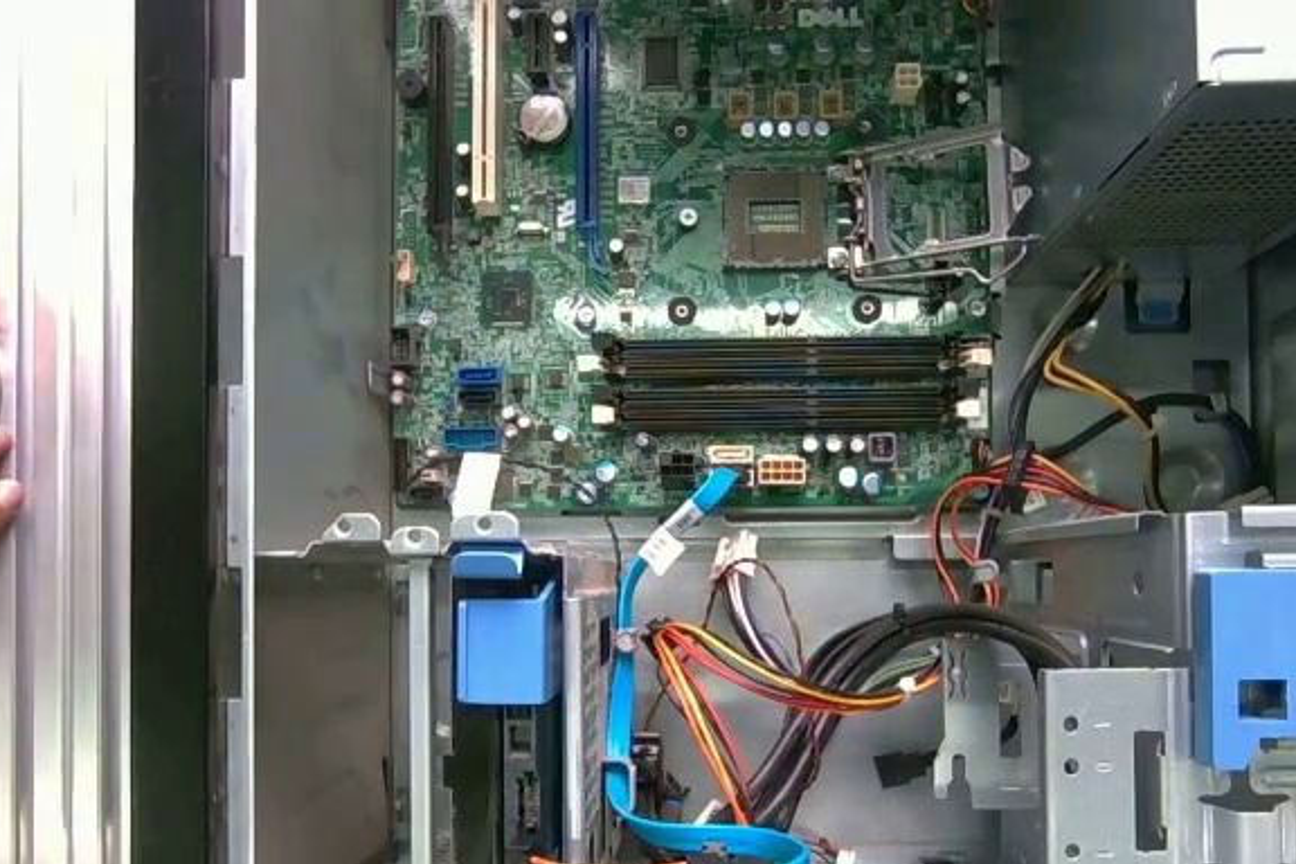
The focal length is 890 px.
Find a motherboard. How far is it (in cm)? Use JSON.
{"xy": [680, 219], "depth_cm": 35.9}
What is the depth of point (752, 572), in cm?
35.4
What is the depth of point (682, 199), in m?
0.363
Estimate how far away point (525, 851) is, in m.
0.217
